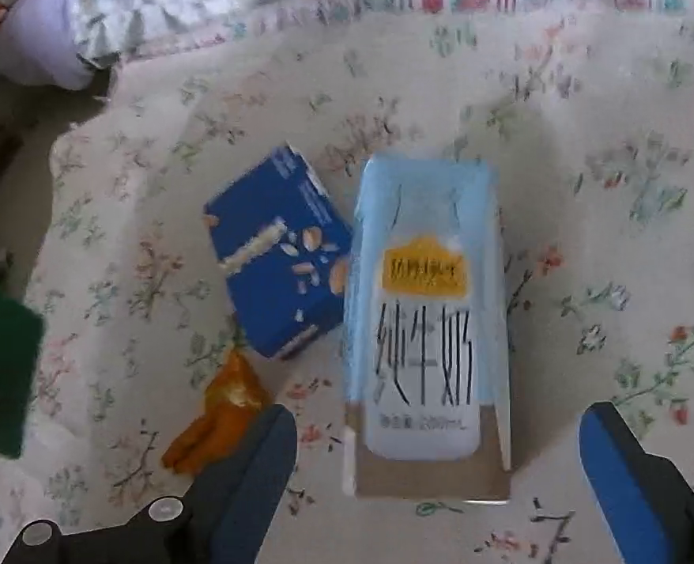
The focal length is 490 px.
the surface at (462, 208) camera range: 16 centimeters.
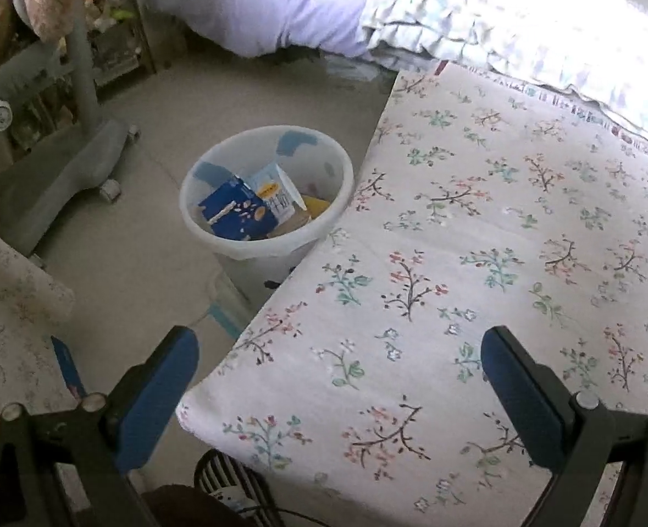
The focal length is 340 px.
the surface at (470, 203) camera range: 30 centimeters.
